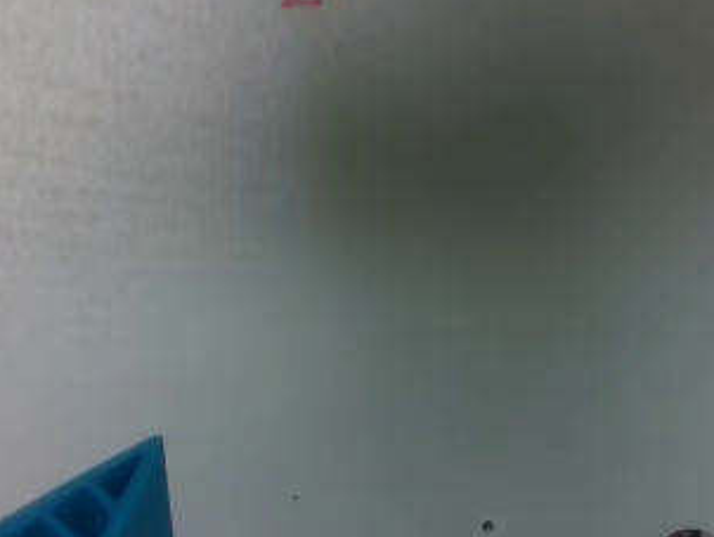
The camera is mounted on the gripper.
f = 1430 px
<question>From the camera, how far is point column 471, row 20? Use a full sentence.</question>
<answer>From where the picture was taken, point column 471, row 20 is about 33.4 cm away.</answer>
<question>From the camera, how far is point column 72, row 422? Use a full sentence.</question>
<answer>From where the picture was taken, point column 72, row 422 is about 37.4 cm away.</answer>
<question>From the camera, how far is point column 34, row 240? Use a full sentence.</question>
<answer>From where the picture was taken, point column 34, row 240 is about 35.7 cm away.</answer>
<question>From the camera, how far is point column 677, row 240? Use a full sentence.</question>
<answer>From where the picture was taken, point column 677, row 240 is about 35.1 cm away.</answer>
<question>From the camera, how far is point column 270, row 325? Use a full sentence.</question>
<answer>From where the picture was taken, point column 270, row 325 is about 36.3 cm away.</answer>
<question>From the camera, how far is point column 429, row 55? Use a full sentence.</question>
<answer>From where the picture was taken, point column 429, row 55 is about 33.7 cm away.</answer>
